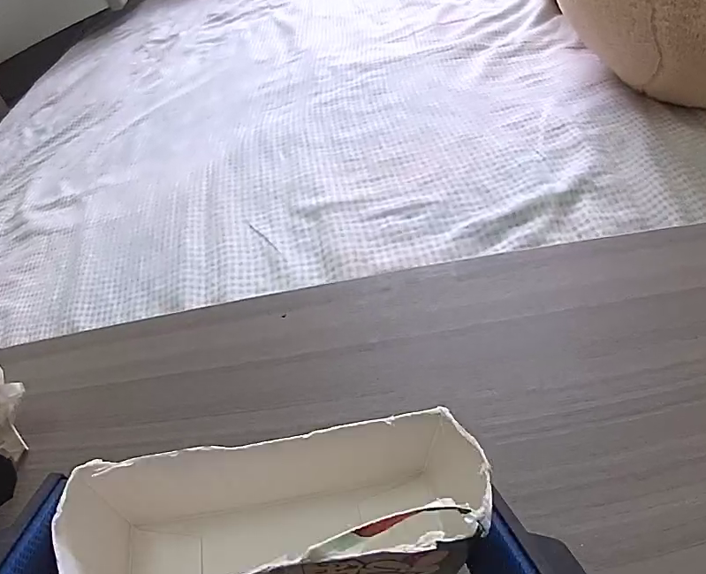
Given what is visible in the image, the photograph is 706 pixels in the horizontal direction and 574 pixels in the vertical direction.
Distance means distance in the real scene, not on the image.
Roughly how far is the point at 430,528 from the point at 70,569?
67 millimetres

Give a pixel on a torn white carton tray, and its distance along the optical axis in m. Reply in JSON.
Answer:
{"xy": [272, 531], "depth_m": 0.102}

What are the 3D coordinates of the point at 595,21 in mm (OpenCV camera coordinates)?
(223, -237, 409)

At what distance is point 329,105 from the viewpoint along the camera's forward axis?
54.7 cm

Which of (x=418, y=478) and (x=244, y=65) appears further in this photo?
(x=244, y=65)

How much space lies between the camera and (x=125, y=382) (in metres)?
0.213

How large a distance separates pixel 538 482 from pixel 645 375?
0.179 ft

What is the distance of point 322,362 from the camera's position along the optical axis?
0.198 meters

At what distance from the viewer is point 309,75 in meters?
0.616

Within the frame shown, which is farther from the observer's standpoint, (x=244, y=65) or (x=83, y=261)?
(x=244, y=65)

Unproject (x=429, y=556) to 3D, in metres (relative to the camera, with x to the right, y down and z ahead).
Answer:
(0.015, 0.048, 0.090)

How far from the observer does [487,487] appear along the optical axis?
3.70 inches

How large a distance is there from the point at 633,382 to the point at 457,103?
39.4 cm

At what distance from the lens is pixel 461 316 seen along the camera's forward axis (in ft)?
0.654

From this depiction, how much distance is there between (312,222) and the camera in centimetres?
41.6

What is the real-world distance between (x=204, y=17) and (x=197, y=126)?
0.548m

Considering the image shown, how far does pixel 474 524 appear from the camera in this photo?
0.296ft

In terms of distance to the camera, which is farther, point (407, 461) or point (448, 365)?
point (448, 365)
